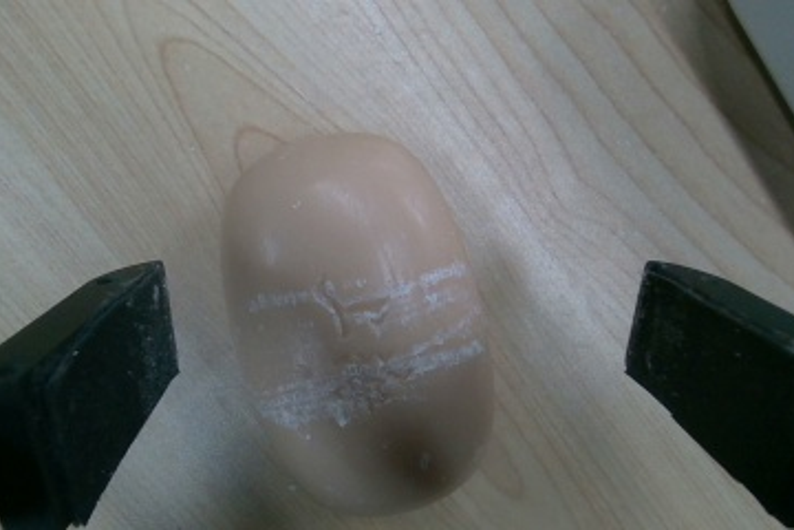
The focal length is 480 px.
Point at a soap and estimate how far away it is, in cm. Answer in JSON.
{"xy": [353, 303], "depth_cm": 10.1}
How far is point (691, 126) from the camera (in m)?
0.127
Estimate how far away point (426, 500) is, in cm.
11.0
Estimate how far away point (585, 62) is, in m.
0.125
